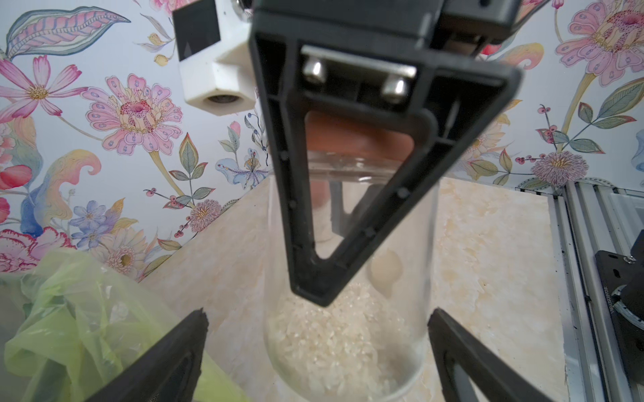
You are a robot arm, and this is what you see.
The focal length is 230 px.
Relative to the spot at (145, 21), the spot at (525, 161) is further back by 154 millimetres.
Relative to the spot at (275, 151), the spot at (531, 98) is further back by 430 millimetres.
The distance separating the spot at (578, 216) and the spot at (531, 98) is roughly 251 millimetres.
A straight line from the spot at (525, 161) to the spot at (140, 207) would be 894 millimetres long.
The depth of the spot at (578, 216) is 463 millimetres.
In this image, the depth of the spot at (140, 207) is roughly 464 millimetres.
The estimated depth of the spot at (515, 238) from the camera is 440 millimetres.
